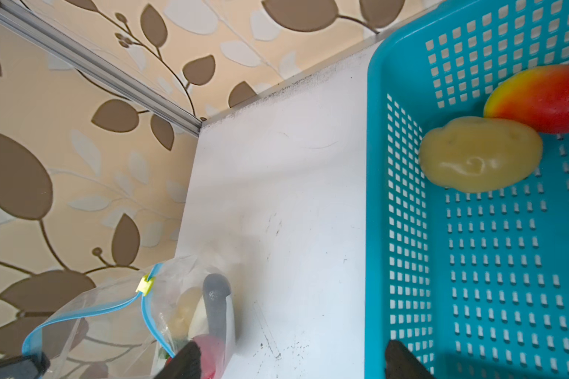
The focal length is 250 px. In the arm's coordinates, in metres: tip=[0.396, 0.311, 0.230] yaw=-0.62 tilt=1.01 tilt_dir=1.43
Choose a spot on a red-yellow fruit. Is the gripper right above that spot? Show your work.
Red-yellow fruit: at (557, 99)
Spot straight below the gripper: (383, 338)
Gap right in the image ≈ 0.148 m
Gap up in the image ≈ 0.167 m
Image right, in the arm's axes = (cos(yaw), sin(yaw)) = (cos(-0.62), sin(-0.62)) = (0.814, -0.581)
Image up, in the arm's axes = (-sin(yaw), cos(yaw)) = (0.581, 0.814)
Move = gap right * image right + gap up * image up = 0.148 * (0.814, -0.581) + 0.167 * (0.581, 0.814) = (0.217, 0.050) m
Target = tip + move = (0.396, 0.311) + (0.217, 0.050) = (0.613, 0.361) m
Length of the move = sqrt(0.217^2 + 0.050^2) = 0.223 m
Lined up (within 0.02 m)? 0.223 >= 0.02, so no
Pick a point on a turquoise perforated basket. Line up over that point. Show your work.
Turquoise perforated basket: at (374, 190)
Spot straight below the gripper: (383, 338)
Gap right in the image ≈ 0.009 m (measured in the arm's xy plane; from this camera angle, the point appears left of the landing spot)
Gap up in the image ≈ 0.106 m
Image right, in the arm's axes = (cos(yaw), sin(yaw)) = (cos(-0.62), sin(-0.62)) = (0.814, -0.581)
Image up, in the arm's axes = (-sin(yaw), cos(yaw)) = (0.581, 0.814)
Move = gap right * image right + gap up * image up = 0.009 * (0.814, -0.581) + 0.106 * (0.581, 0.814) = (0.069, 0.081) m
Target = tip + move = (0.396, 0.311) + (0.069, 0.081) = (0.465, 0.392) m
Length of the move = sqrt(0.069^2 + 0.081^2) = 0.106 m
Already lined up (within 0.02 m)? 0.106 >= 0.02, so no
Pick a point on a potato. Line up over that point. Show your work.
Potato: at (479, 154)
Spot straight below the gripper: (383, 338)
Gap right in the image ≈ 0.088 m
Gap up in the image ≈ 0.135 m
Image right, in the arm's axes = (cos(yaw), sin(yaw)) = (cos(-0.62), sin(-0.62)) = (0.814, -0.581)
Image up, in the arm's axes = (-sin(yaw), cos(yaw)) = (0.581, 0.814)
Move = gap right * image right + gap up * image up = 0.088 * (0.814, -0.581) + 0.135 * (0.581, 0.814) = (0.150, 0.059) m
Target = tip + move = (0.396, 0.311) + (0.150, 0.059) = (0.546, 0.370) m
Length of the move = sqrt(0.150^2 + 0.059^2) = 0.161 m
Already lined up (within 0.02 m)? 0.161 >= 0.02, so no
